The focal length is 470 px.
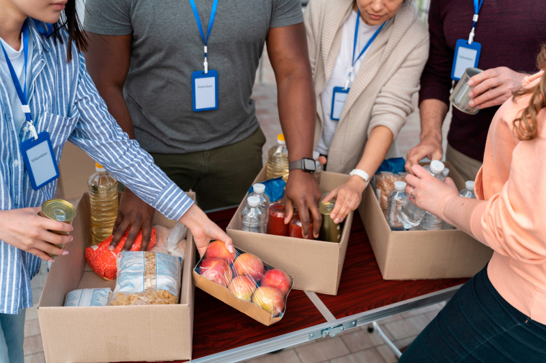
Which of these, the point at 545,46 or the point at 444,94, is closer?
the point at 545,46

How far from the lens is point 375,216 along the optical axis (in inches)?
61.7

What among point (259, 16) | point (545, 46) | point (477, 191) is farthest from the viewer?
point (259, 16)

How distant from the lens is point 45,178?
3.67ft

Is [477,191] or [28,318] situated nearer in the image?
[477,191]

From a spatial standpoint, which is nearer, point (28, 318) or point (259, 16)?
point (259, 16)

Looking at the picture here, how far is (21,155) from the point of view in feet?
3.42

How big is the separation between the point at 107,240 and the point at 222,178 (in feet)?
2.19

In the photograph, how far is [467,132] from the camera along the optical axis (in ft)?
6.23

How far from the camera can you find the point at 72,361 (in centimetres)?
111

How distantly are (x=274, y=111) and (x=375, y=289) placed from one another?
433 cm

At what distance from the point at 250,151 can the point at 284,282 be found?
2.85ft

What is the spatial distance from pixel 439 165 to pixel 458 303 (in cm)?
43

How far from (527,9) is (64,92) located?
1.50 meters

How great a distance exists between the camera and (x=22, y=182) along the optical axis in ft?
3.55

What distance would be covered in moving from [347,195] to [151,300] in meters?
0.71

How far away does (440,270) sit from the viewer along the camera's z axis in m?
1.48

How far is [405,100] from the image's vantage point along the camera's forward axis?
1.86 meters

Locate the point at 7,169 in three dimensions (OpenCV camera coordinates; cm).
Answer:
(-57, -2, 102)

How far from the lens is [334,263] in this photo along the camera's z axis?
52.4 inches

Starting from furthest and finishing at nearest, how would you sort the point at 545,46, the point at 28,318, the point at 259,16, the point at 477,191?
the point at 28,318 → the point at 259,16 → the point at 477,191 → the point at 545,46

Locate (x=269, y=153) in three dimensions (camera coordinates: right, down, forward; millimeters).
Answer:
(-12, -112, 1890)

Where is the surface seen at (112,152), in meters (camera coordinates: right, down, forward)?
(-0.43, -0.08, 1.28)
